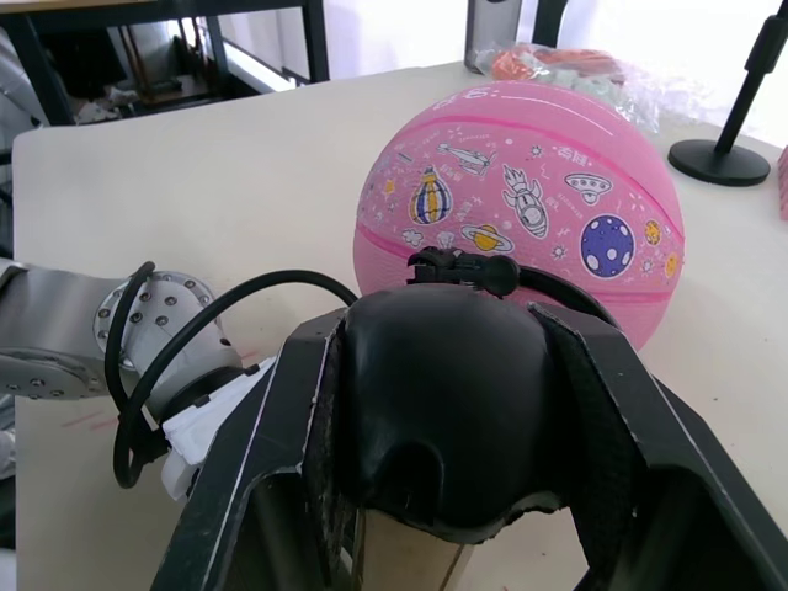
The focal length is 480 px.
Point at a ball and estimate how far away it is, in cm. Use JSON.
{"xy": [532, 172], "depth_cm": 20.9}
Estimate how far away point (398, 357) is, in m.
0.07
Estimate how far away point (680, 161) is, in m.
0.53
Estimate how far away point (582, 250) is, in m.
0.21
